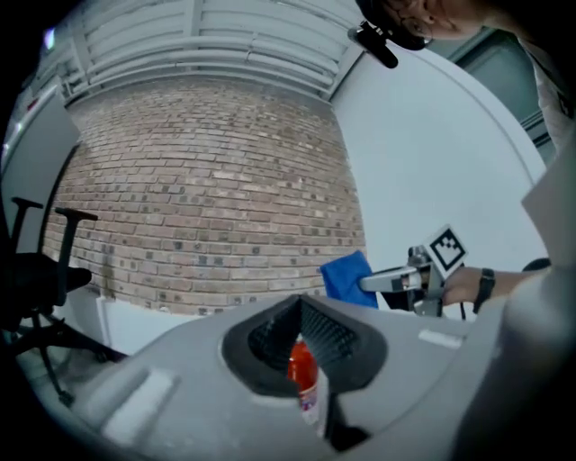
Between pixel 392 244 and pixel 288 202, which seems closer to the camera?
pixel 288 202

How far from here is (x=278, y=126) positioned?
25.69 inches

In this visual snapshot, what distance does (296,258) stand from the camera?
55.0 cm

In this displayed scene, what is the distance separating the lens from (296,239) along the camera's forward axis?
56.5 centimetres

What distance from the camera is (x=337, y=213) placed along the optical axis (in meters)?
0.653

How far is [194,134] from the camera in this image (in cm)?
51.2

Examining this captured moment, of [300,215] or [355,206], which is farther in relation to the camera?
[355,206]

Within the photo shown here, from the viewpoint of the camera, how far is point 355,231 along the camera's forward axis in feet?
2.196

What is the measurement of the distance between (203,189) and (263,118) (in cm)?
52.8

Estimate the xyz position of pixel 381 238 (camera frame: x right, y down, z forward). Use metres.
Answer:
(0.593, 0.059, 0.808)

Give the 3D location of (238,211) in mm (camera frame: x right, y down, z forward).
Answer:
(-216, -73, 518)

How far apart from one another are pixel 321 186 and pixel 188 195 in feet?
1.996

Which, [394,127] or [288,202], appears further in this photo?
[394,127]

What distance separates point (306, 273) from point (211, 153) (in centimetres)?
68.6

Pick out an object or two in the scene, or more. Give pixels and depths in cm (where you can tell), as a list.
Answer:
- brick wall (208, 199): 49.2 cm
- red fire extinguisher (304, 374)

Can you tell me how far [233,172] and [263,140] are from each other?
9.34 inches

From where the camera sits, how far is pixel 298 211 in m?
0.591

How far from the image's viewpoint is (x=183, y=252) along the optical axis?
43.4cm
